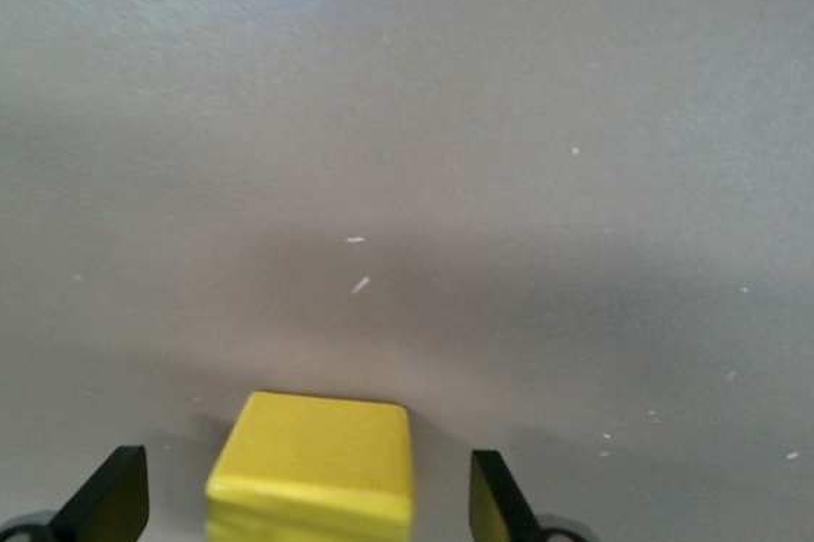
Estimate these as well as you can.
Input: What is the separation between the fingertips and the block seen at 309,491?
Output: roughly 0.030 meters
